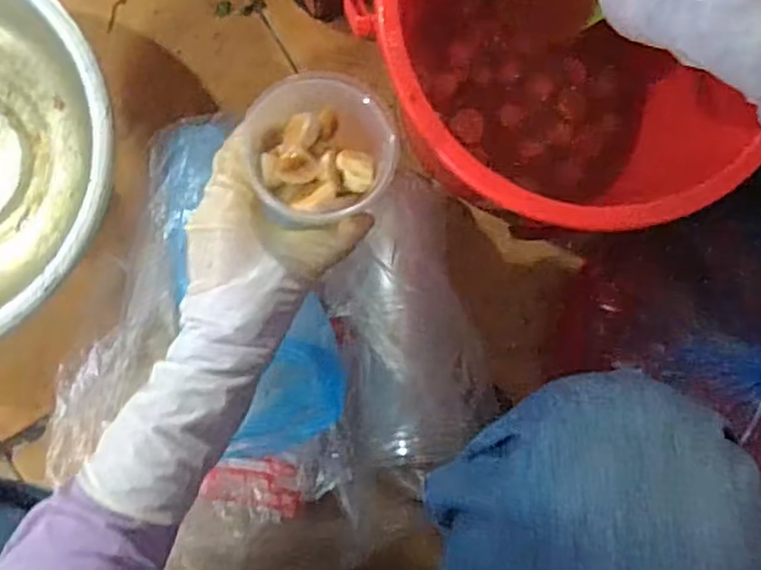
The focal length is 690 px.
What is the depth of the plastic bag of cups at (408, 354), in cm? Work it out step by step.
Edges: (408, 171), (417, 497)
Physical size ≈ 28.5 cm
Size in pixels = sqrt((417 - 408)^2 + (497 - 171)^2) = 326 px
Distance = focal length * physical size / size in pixels = 690 * 28.5 / 326 = 60.3 cm
